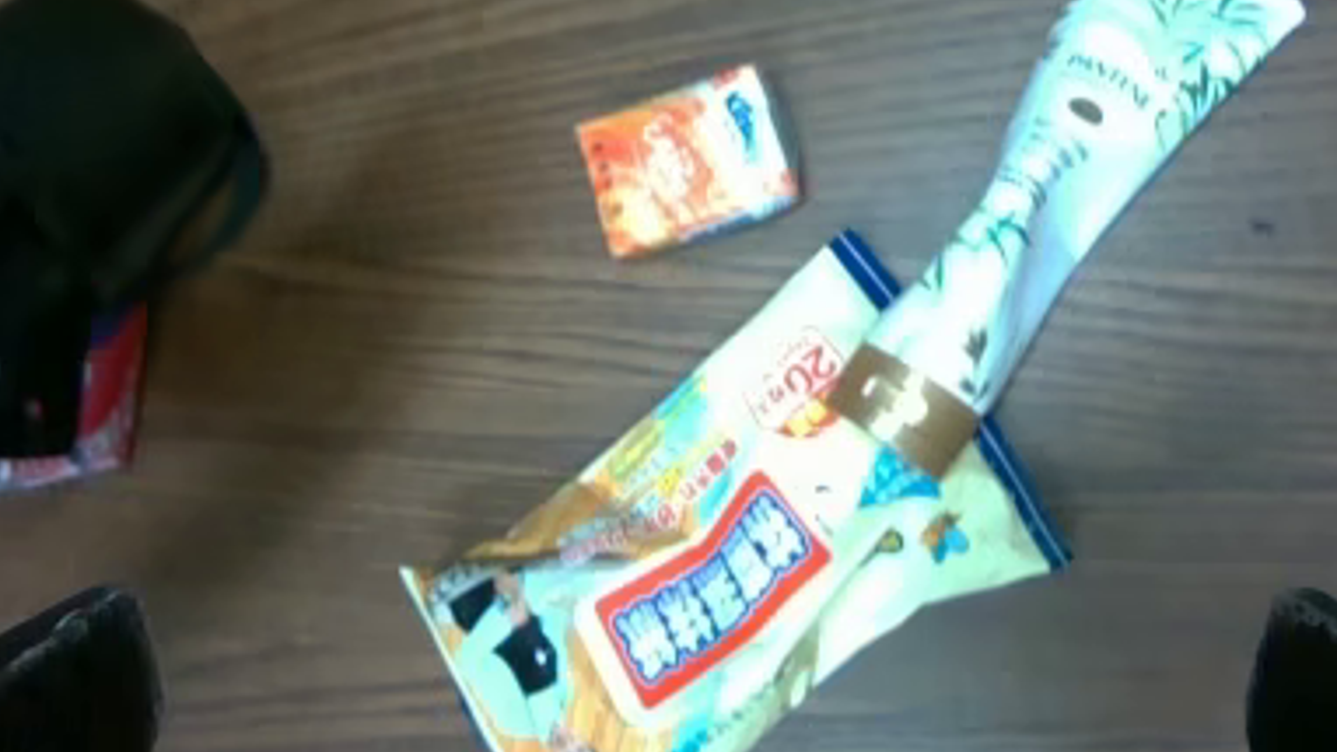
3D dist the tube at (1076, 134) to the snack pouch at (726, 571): 190 mm.
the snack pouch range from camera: 396 mm.
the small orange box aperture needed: 73 mm.
